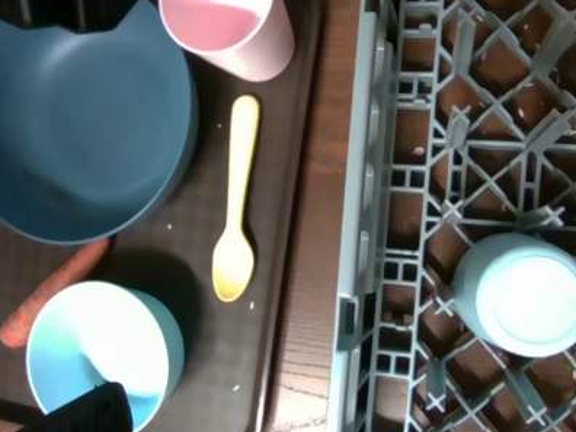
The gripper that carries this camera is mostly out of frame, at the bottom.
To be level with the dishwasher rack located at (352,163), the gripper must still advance 18.4 centimeters.
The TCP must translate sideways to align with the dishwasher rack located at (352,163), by 0.3 centimeters to the right.
